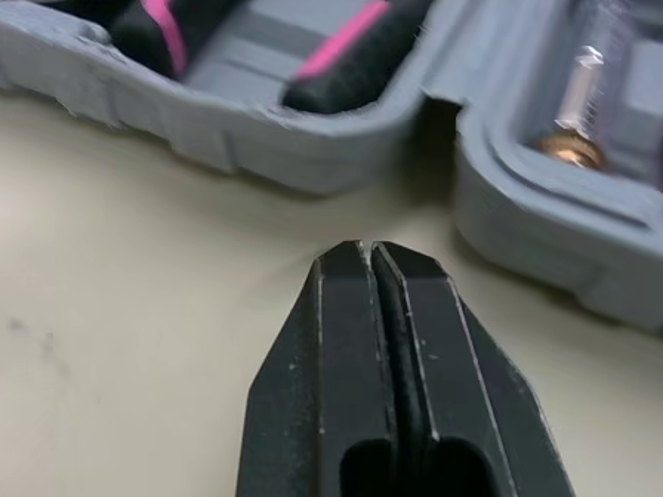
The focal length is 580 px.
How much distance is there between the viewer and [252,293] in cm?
9.5

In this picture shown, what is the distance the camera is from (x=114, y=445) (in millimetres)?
81

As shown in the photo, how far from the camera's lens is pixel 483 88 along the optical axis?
94mm

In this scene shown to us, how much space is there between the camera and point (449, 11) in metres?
0.111

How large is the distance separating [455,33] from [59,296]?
8.2 centimetres

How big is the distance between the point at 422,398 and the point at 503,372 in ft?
0.038

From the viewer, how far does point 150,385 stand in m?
0.086

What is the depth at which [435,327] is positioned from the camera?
0.071 metres

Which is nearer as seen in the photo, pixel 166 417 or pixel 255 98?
pixel 166 417

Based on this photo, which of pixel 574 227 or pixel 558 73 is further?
pixel 558 73

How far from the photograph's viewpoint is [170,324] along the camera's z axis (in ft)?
0.300

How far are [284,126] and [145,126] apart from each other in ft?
0.104

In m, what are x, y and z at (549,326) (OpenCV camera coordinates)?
(0.036, 0.013, 0.096)

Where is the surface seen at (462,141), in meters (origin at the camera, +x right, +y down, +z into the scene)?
(0.019, -0.016, 0.087)

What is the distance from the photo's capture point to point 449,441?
5.5cm

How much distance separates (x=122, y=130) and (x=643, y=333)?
0.333 ft

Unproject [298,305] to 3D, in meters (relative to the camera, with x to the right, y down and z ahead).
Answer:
(-0.005, 0.008, 0.082)

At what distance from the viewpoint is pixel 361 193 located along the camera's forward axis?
11.2 cm

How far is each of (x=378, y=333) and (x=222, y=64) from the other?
0.074m

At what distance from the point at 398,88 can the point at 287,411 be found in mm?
59

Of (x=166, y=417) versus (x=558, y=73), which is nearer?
(x=166, y=417)
